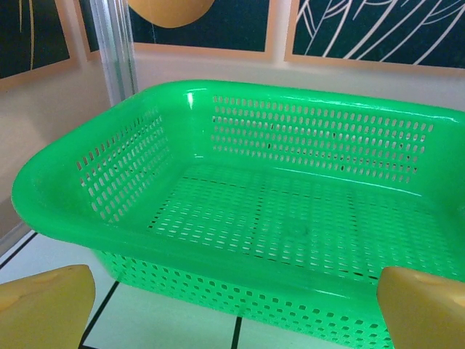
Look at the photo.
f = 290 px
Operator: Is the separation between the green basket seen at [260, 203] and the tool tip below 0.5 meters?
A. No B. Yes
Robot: B
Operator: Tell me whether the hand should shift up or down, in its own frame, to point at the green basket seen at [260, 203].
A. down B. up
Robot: A
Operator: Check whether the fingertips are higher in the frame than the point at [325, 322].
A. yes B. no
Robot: A
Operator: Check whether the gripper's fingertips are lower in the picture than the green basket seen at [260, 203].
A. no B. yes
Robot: B
